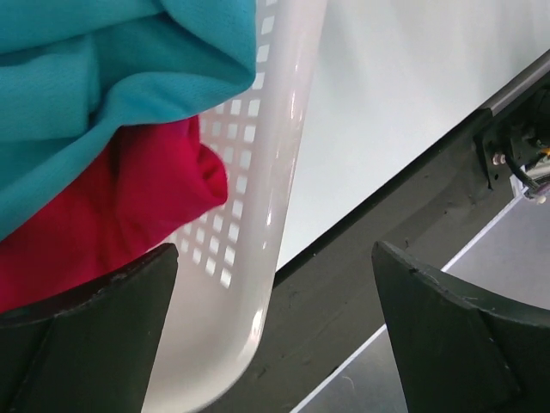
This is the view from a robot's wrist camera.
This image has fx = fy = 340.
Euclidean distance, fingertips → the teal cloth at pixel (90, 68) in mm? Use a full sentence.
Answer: The teal cloth lies roughly 98 millimeters from the fingertips.
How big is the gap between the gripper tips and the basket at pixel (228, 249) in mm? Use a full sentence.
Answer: The basket lies roughly 20 millimeters from the fingertips.
